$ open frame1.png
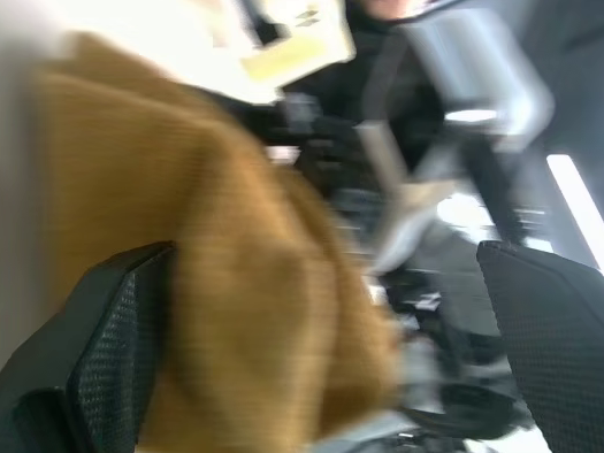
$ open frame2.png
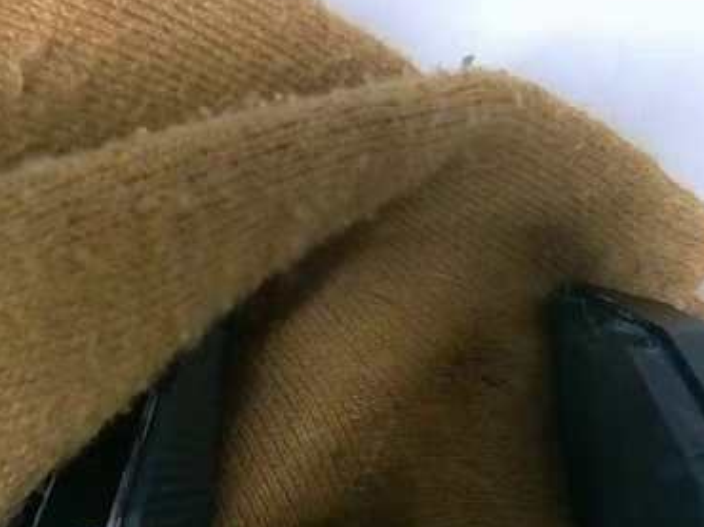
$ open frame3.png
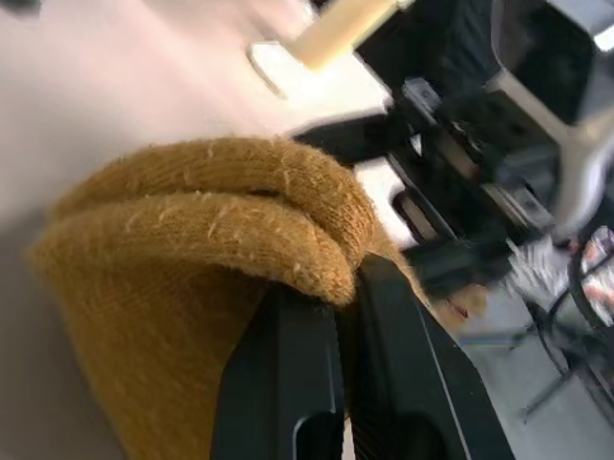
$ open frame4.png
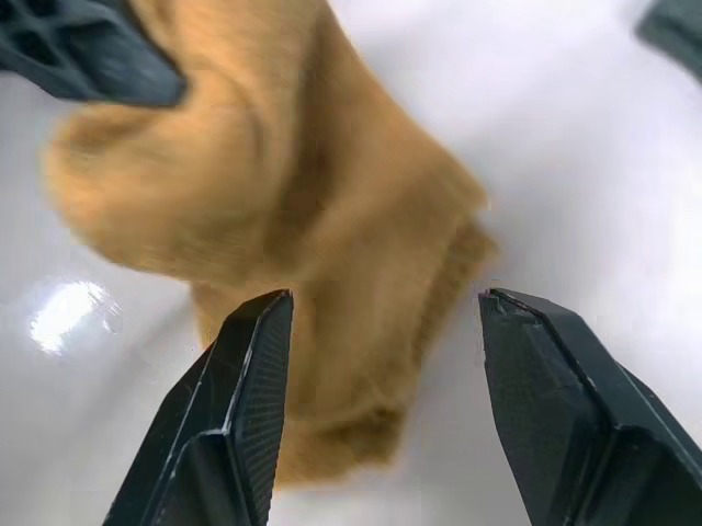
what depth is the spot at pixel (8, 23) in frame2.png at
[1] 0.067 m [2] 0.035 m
1
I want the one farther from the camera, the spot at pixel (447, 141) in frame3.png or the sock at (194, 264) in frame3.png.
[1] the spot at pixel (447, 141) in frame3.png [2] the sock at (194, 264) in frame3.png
1
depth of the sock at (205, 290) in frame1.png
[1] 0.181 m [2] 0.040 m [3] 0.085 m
3
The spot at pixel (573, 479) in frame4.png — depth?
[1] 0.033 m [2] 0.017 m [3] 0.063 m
3
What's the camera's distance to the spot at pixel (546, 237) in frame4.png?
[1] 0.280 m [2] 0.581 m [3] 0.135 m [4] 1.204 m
3
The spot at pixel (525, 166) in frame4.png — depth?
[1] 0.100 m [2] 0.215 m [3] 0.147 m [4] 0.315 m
3
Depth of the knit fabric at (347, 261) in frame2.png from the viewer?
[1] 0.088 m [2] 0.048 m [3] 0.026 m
1
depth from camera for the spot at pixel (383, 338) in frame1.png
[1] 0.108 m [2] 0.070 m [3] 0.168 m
1
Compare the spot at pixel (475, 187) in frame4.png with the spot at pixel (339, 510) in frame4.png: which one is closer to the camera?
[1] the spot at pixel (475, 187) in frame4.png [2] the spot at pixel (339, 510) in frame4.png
2
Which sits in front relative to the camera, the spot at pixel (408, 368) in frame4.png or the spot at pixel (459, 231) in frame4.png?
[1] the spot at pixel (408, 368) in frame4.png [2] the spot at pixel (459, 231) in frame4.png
1
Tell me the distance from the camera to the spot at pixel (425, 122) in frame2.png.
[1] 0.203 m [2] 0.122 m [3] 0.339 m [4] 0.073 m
4
